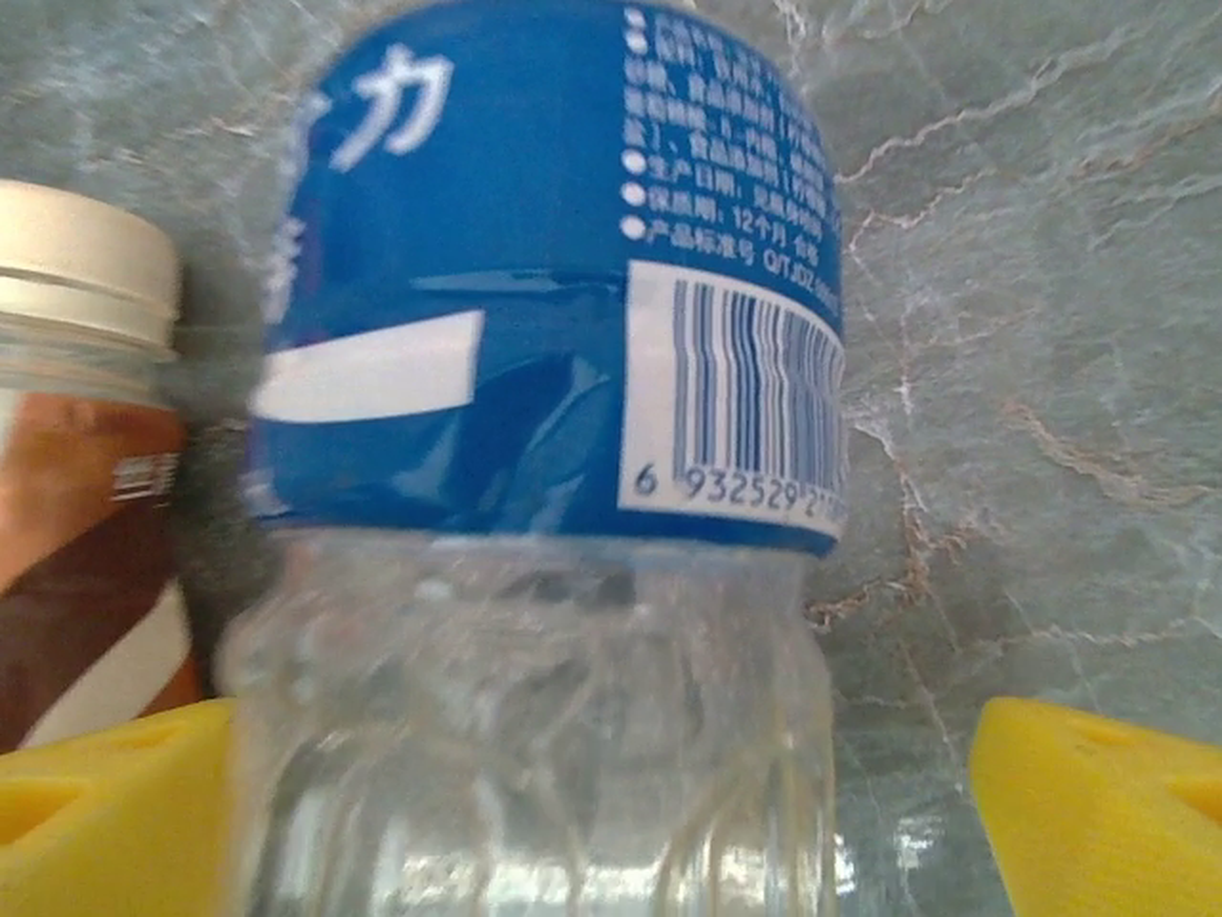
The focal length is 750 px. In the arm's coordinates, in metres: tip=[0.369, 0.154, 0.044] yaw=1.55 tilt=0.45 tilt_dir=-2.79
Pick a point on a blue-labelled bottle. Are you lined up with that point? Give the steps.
Blue-labelled bottle: at (527, 677)
Going straight down, the gripper lands at: (649, 666)
Error right in the picture ≈ 0.001 m
Error up in the picture ≈ 0.021 m
Picture right, in the arm's axes = (cos(yaw), sin(yaw)) = (cos(1.55), sin(1.55)) = (0.021, 1.000)
Picture up, in the arm's axes = (-sin(yaw), cos(yaw)) = (-1.000, 0.021)
Move = error right × picture right + error up × picture up = 0.001 × (0.021, 1.000) + 0.021 × (-1.000, 0.021) = (-0.021, 0.001) m
Goal = tip + move = (0.369, 0.154) + (-0.021, 0.001) = (0.348, 0.155) m
Distance to move = √((-0.021)² + 0.001²) = 0.021 m
Lined up (within 0.02 m)? 0.021 ≥ 0.02, so no
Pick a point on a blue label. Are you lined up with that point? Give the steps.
Blue label: at (554, 300)
Going straight down, the gripper lands at: (649, 666)
Error right in the picture ≈ 0.002 m
Error up in the picture ≈ 0.048 m
Picture right, in the arm's axes = (cos(yaw), sin(yaw)) = (cos(1.55), sin(1.55)) = (0.021, 1.000)
Picture up, in the arm's axes = (-sin(yaw), cos(yaw)) = (-1.000, 0.021)
Move = error right × picture right + error up × picture up = 0.002 × (0.021, 1.000) + 0.048 × (-1.000, 0.021) = (-0.048, 0.003) m
Goal = tip + move = (0.369, 0.154) + (-0.048, 0.003) = (0.321, 0.157) m
Distance to move = √((-0.048)² + 0.003²) = 0.048 m
Lined up (within 0.02 m)? 0.048 ≥ 0.02, so no
